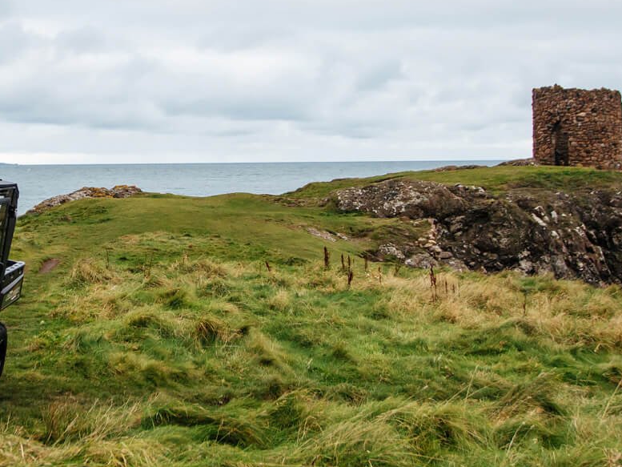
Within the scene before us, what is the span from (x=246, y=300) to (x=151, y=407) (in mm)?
6626

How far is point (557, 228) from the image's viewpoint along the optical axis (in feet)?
106

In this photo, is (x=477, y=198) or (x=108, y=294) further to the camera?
(x=477, y=198)

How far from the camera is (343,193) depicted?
3472cm

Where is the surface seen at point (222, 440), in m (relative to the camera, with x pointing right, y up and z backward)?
(-0.84, -1.86, -7.20)

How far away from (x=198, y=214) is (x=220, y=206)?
3.87 m

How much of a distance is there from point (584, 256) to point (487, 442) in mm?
26627

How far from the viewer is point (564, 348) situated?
40.3 ft

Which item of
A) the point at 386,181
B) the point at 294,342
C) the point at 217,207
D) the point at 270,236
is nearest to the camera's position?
the point at 294,342

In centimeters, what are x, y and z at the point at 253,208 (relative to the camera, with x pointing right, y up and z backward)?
(-238, 99, -3078)

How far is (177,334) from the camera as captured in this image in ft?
37.0

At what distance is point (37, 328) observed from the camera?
1166 centimetres

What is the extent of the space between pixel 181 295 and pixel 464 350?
4.66m

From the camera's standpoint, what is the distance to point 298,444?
6.69 m

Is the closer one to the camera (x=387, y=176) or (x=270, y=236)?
(x=270, y=236)

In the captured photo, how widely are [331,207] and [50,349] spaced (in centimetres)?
2388

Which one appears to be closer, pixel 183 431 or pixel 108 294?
pixel 183 431

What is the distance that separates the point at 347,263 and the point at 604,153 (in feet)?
104

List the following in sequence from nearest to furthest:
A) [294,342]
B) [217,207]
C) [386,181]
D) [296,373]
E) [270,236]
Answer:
[296,373]
[294,342]
[270,236]
[217,207]
[386,181]

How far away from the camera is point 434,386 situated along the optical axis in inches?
378

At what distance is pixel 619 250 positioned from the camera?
34541mm

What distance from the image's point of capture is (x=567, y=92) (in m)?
46.4

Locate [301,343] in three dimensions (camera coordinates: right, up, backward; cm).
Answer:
(-21, -160, -1180)
